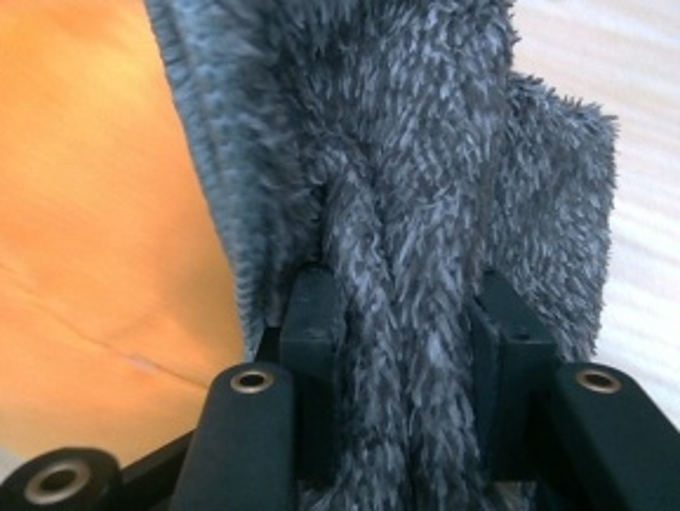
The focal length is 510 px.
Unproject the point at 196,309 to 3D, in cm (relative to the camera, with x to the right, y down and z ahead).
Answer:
(-2.9, 1.1, 10.2)

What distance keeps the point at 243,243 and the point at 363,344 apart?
0.087 ft

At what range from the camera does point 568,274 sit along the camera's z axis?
0.124 metres

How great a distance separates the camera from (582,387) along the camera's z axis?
0.068 m

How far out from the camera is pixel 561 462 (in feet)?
0.219

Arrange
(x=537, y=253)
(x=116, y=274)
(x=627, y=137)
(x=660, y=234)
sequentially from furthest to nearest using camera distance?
(x=627, y=137) → (x=660, y=234) → (x=537, y=253) → (x=116, y=274)

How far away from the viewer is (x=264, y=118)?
0.280ft

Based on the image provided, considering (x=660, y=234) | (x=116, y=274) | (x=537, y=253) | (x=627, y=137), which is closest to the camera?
(x=116, y=274)

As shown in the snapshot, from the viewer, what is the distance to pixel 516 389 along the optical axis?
0.075m

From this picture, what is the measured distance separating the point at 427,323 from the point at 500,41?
2.17 inches

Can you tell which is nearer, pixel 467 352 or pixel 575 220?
pixel 467 352

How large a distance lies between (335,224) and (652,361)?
0.149 m

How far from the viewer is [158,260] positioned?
10.3cm

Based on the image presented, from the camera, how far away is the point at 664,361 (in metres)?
0.179

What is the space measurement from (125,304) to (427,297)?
0.196 feet

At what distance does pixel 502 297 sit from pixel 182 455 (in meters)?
0.057

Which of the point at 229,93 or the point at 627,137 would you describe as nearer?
the point at 229,93

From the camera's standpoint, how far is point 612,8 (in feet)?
0.855

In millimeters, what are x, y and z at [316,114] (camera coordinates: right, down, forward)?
(-4, -26, 96)

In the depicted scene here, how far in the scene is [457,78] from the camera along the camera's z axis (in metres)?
0.094

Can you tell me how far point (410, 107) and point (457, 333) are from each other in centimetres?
4.2

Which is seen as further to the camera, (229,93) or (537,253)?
(537,253)

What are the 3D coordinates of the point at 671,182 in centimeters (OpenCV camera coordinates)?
(14.0, -3.1, 21.3)
